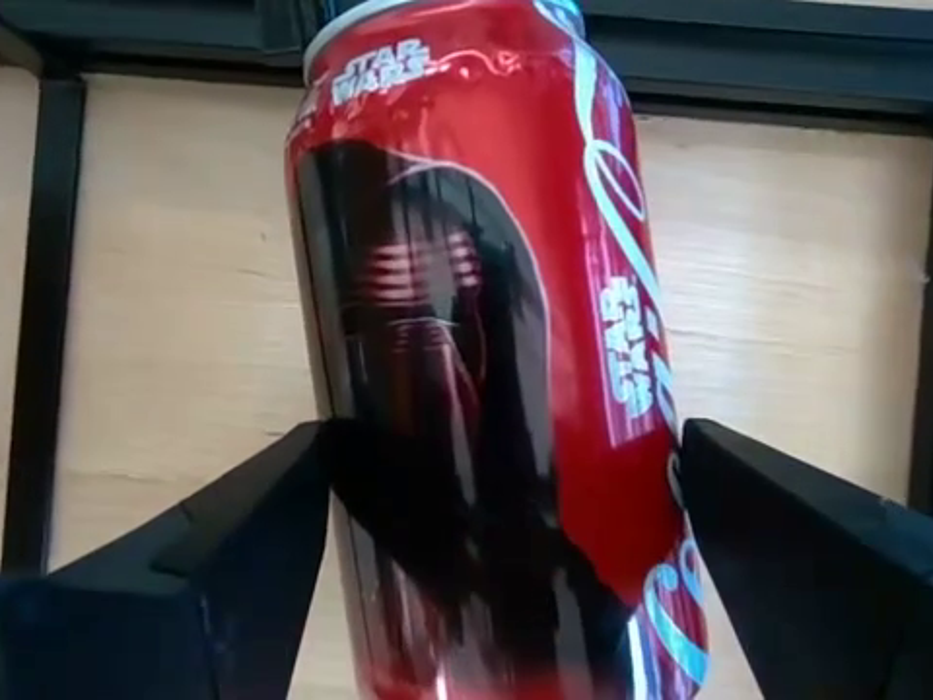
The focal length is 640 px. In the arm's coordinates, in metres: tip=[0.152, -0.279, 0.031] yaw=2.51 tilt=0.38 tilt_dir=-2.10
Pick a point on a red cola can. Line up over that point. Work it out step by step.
Red cola can: pixel (471, 236)
Going straight down, the gripper lands at: (499, 457)
Error right in the picture ≈ -0.005 m
Error up in the picture ≈ 0.034 m
Picture right, in the arm's axes = (cos(yaw), sin(yaw)) = (cos(2.51), sin(2.51)) = (-0.807, 0.590)
Picture up, in the arm's axes = (-sin(yaw), cos(yaw)) = (-0.590, -0.807)
Move = error right × picture right + error up × picture up = -0.005 × (-0.807, 0.590) + 0.034 × (-0.590, -0.807) = (-0.016, -0.030) m
Goal = tip + move = (0.152, -0.279) + (-0.016, -0.030) = (0.136, -0.309) m
Length of the move = √((-0.016)² + (-0.030)²) = 0.034 m
Already lined up (within 0.02 m)? 0.034 ≥ 0.02, so no
